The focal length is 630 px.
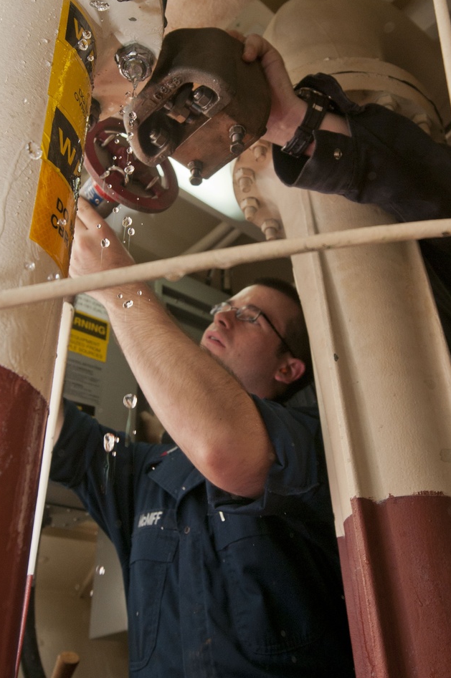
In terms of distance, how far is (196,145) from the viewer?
95cm

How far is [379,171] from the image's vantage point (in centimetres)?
98

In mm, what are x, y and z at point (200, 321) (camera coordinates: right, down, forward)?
(-81, -58, 2048)

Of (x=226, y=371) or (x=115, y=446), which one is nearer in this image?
(x=226, y=371)

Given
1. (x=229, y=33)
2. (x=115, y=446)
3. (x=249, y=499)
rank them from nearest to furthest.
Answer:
(x=229, y=33)
(x=249, y=499)
(x=115, y=446)

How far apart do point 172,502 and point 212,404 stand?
367 millimetres

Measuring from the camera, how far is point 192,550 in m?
1.22

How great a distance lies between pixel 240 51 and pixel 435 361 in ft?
1.80

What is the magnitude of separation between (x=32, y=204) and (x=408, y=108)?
3.04 ft

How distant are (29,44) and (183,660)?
0.99 meters

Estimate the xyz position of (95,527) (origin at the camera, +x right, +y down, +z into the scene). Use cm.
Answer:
(-35, 50, 176)

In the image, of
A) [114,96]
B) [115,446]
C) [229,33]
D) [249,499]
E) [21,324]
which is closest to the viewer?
[21,324]

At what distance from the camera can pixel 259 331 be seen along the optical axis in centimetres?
151

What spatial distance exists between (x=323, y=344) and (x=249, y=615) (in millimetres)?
498

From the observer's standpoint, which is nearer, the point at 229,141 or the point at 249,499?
the point at 229,141

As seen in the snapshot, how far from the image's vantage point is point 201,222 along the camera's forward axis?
6.81 feet

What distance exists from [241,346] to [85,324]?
19.8 inches

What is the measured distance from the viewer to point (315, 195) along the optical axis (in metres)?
1.09

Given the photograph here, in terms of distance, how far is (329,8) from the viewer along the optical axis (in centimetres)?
130

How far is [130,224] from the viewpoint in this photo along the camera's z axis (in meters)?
1.55

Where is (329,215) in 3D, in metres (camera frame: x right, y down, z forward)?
(0.18, -0.21, 1.07)

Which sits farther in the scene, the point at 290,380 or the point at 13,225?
the point at 290,380

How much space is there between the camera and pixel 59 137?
1.78 feet
